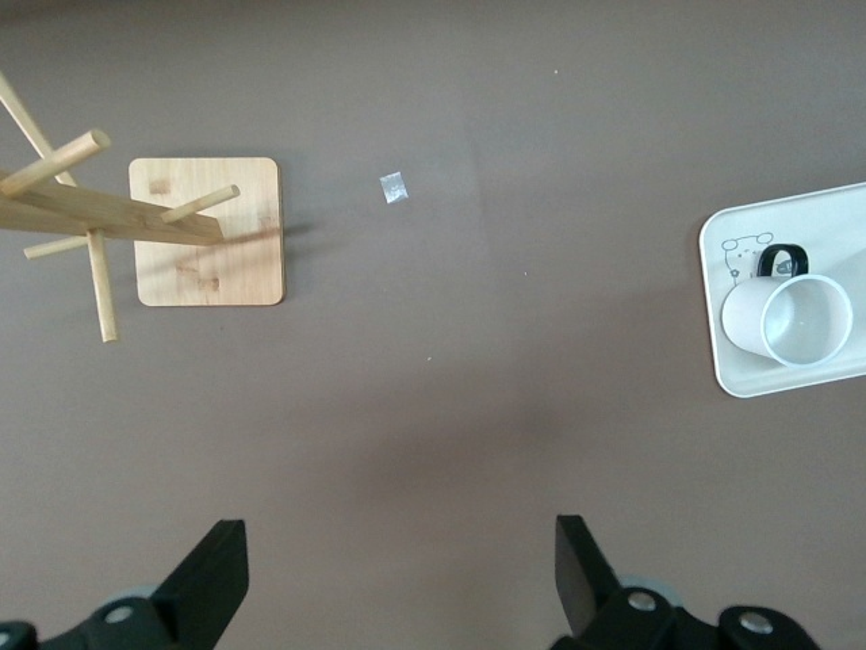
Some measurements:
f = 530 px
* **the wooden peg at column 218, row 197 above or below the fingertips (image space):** above
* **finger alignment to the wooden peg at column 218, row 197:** 16.7 centimetres to the left / 14.7 centimetres up
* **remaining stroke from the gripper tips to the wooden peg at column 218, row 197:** 27.1 centimetres
